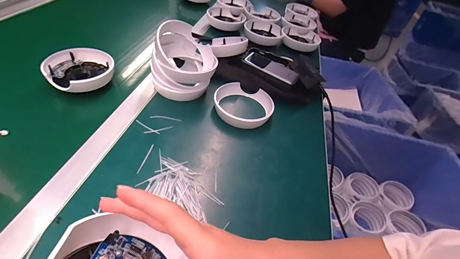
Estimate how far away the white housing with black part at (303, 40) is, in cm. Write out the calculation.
Edge pixels: (282, 33), (321, 42)
Physical span ~ 11.6 cm
Span in pixels = sqrt((321 - 282)**2 + (42 - 33)**2) = 40 px
Focal length ~ 250 px
Distance from the camera = focal length * physical span / span in pixels = 250 * 11.6 / 40 = 72.5 cm
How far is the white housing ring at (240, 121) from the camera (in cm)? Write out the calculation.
Edge pixels: (214, 105), (274, 105)
Physical span ~ 11.8 cm
Span in pixels = 274 - 214 = 60 px
Distance from the camera = focal length * physical span / span in pixels = 250 * 11.8 / 60 = 49.2 cm
